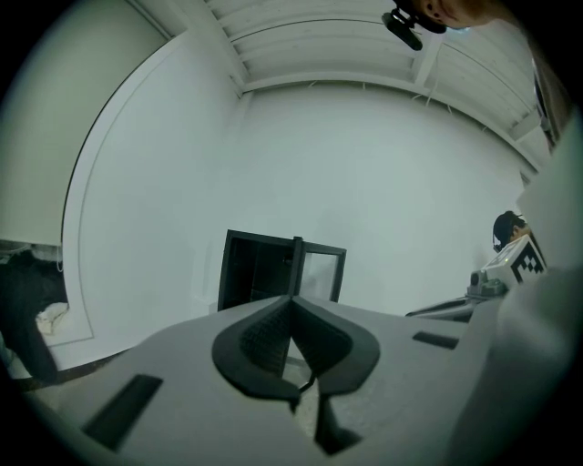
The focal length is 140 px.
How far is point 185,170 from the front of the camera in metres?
0.831

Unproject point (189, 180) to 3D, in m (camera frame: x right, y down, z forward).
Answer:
(-0.817, -0.416, 0.913)

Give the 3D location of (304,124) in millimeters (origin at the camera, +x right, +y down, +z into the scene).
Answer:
(116, -953, 1021)

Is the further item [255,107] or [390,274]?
[255,107]

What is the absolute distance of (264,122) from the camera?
1090 mm

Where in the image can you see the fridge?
[260,269]

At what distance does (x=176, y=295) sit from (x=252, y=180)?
1.156 m

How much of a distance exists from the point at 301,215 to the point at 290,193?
0.189 metres

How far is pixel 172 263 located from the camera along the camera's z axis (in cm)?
84.9

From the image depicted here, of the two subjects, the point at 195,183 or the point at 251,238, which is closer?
the point at 251,238

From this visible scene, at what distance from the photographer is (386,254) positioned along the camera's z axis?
833 millimetres

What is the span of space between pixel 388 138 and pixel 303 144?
72.4cm

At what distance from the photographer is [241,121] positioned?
113.5 cm

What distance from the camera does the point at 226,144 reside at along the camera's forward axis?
1110mm

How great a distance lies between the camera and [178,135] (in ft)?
2.277

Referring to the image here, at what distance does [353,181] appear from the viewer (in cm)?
91.2

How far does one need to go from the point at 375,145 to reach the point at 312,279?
1.158 m
